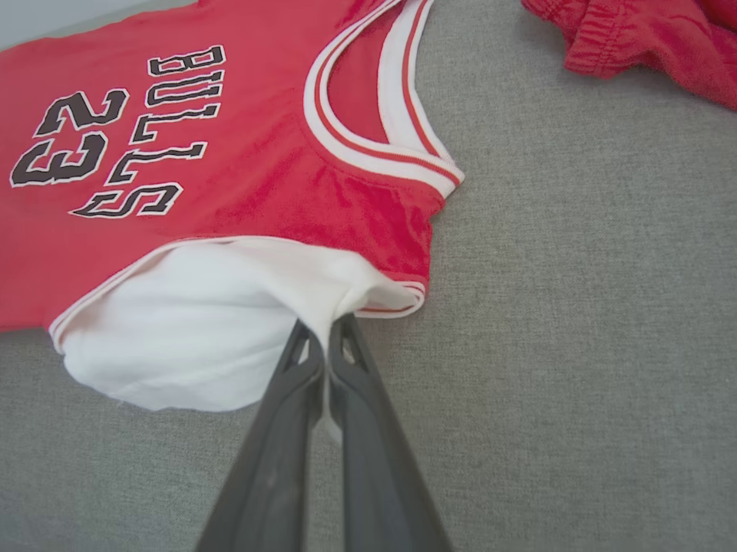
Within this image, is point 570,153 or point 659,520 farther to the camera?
point 570,153

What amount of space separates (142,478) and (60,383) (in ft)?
0.23

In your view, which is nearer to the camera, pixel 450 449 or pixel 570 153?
pixel 450 449

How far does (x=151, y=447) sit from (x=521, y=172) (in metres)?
0.22

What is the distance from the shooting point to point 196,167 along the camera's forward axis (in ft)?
0.69

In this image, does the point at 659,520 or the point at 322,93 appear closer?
the point at 659,520

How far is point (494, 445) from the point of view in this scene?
15.0cm

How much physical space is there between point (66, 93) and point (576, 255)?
364 millimetres

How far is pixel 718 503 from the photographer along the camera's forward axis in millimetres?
135

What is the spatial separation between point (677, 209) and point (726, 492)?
109mm

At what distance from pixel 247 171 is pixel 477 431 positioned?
0.17 meters

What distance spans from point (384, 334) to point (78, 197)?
207mm

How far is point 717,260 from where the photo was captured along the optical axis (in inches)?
6.11

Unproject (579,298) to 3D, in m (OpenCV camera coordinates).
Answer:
(0.085, 0.009, 0.159)

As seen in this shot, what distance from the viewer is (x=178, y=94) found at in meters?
0.24

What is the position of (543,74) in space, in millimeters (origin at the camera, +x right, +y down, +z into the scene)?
(90, -105, 200)

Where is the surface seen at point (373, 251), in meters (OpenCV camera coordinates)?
(0.002, -0.011, 0.172)

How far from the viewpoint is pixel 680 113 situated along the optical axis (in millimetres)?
181

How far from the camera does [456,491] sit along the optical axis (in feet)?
0.48

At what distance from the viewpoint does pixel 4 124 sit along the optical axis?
269 millimetres

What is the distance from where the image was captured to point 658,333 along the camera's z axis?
15.1 centimetres
